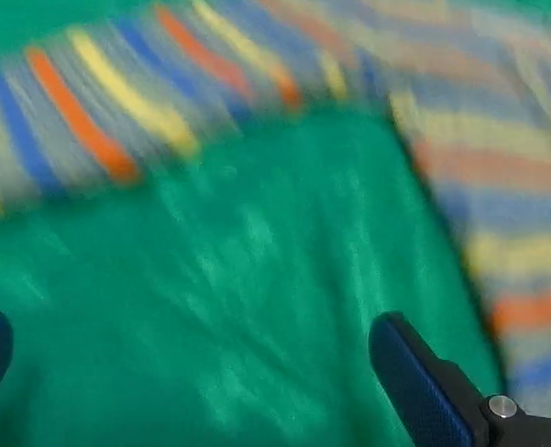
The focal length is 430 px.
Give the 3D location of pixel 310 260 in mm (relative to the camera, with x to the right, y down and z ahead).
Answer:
(14, 14, 169)

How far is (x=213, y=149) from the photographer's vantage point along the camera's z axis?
0.621ft

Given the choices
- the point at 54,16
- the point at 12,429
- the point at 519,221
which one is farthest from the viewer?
the point at 54,16

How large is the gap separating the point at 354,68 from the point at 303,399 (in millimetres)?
179

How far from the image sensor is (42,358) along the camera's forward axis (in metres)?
0.125

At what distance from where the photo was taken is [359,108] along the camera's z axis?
8.96 inches

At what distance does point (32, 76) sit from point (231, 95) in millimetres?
110

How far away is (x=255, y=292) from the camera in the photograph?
0.512ft

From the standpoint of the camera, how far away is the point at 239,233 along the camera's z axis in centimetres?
16.8

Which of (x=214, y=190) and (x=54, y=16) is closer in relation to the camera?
(x=214, y=190)

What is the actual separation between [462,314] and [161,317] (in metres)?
0.123

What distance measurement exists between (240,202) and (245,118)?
0.049 metres

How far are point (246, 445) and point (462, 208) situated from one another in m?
0.140

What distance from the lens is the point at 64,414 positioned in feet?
0.385

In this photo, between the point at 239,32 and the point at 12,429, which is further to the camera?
the point at 239,32

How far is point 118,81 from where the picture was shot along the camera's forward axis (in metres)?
0.202

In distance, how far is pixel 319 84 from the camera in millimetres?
222

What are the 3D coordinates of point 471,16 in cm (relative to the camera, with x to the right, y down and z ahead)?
(19.5, -18.5, 34.1)

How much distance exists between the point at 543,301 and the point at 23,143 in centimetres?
25.7

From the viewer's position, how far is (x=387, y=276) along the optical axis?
0.172 meters

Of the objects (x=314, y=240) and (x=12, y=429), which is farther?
(x=314, y=240)

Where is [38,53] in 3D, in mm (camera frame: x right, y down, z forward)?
(-133, -99, 205)

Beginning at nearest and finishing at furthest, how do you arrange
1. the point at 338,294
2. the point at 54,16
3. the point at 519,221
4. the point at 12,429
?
the point at 12,429 < the point at 338,294 < the point at 519,221 < the point at 54,16
